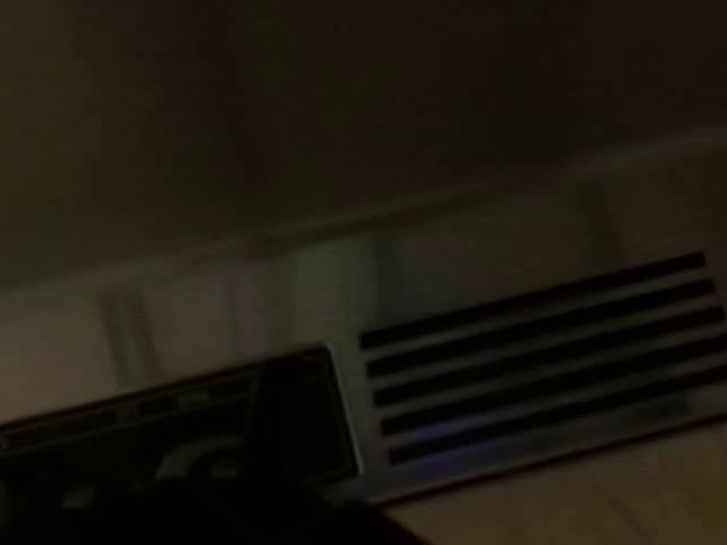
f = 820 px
[request] Distance from the spot at (719,351) to the spot at (609,425)?
a. 4.7 cm
b. 3.0 cm
[reply] b
[request] Hey, which is nearer the camera, the spot at (277,85) or the spot at (719,351)?
a. the spot at (277,85)
b. the spot at (719,351)
[reply] a
[request] I'd like the distance from the camera to the spot at (419,292).
a. 10.9 cm
b. 18.6 cm
c. 31.7 cm
[reply] b
[request] depth of the spot at (609,425) relative to the spot at (580,42), how much more
a. 11.4 cm
b. 5.3 cm
c. 2.4 cm
[reply] c
[request] how far is it the spot at (580,42) to the spot at (429,172)
a. 4.3 cm
b. 0.9 cm
c. 2.0 cm
[reply] a
[request] How far does the spot at (546,166) lie from the point of view of this shot?
a. 12.8 cm
b. 27.9 cm
c. 8.7 cm
d. 18.9 cm
[reply] d
